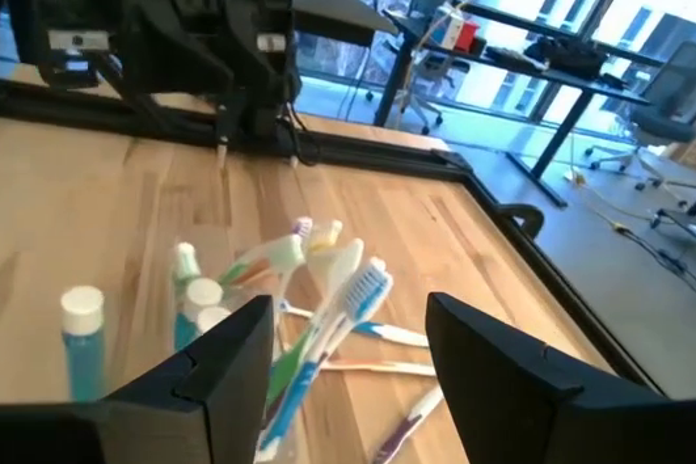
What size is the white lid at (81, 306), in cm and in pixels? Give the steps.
True span ≈ 2.8 cm
Endpoints: (81, 286), (81, 334)
Span in the image = 334 - 286 = 48 px
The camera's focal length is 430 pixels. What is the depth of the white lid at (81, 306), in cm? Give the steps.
Depth = focal length * true span / span in the image = 430 * 2.8 / 48 = 25.1 cm
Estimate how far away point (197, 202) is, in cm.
49.9
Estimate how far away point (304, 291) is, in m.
0.43
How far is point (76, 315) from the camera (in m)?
0.24
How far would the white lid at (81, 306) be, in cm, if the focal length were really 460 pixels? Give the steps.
Depth = focal length * true span / span in the image = 460 * 2.8 / 48 = 26.8 cm
